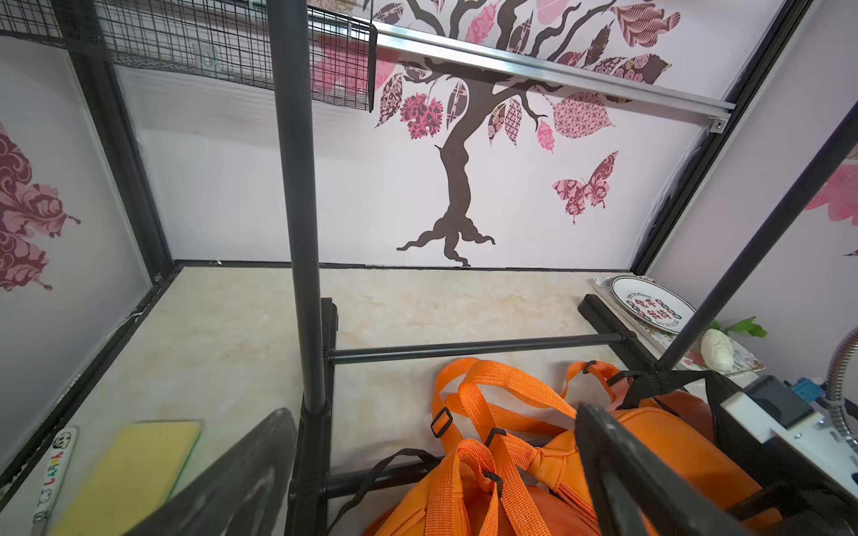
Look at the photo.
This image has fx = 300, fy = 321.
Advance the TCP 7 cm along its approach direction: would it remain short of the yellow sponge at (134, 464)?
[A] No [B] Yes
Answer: [B]
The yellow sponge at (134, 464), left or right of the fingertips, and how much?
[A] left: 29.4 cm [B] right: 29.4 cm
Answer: [A]
